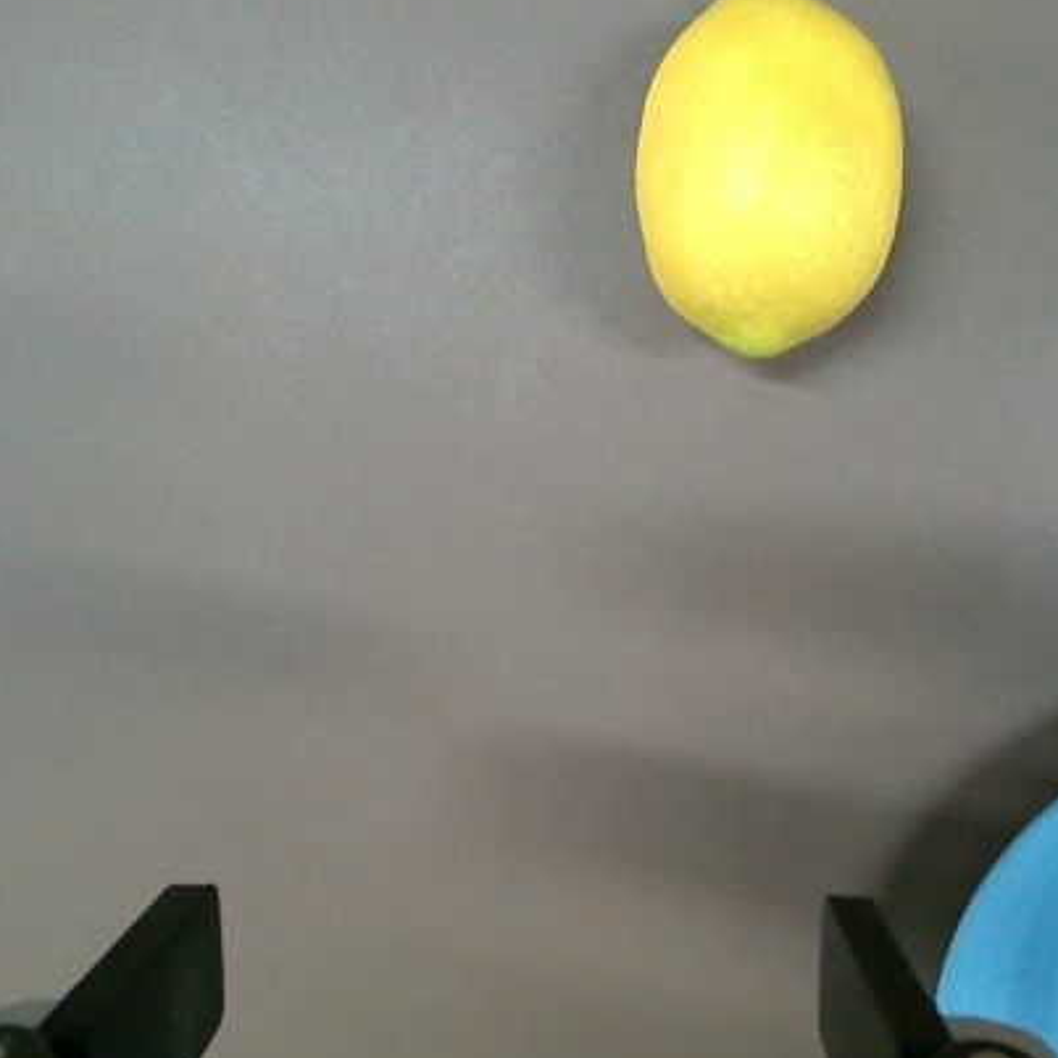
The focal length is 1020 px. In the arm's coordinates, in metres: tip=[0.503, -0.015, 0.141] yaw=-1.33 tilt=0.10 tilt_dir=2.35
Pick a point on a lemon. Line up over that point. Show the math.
Lemon: pixel (769, 140)
Spot straight below the gripper: (595, 697)
Error right in the picture ≈ 0.045 m
Error up in the picture ≈ 0.140 m
Picture right, in the arm's axes = (cos(yaw), sin(yaw)) = (cos(-1.33), sin(-1.33)) = (0.238, -0.971)
Picture up, in the arm's axes = (-sin(yaw), cos(yaw)) = (0.971, 0.238)
Move = error right · picture right + error up · picture up = 0.045 · (0.238, -0.971) + 0.140 · (0.971, 0.238) = (0.147, -0.010) m
Goal = tip + move = (0.503, -0.015) + (0.147, -0.010) = (0.650, -0.025) m
Distance to move = √(0.147² + (-0.010)²) = 0.147 m
Lined up already (within 0.02 m)? 0.147 ≥ 0.02, so no
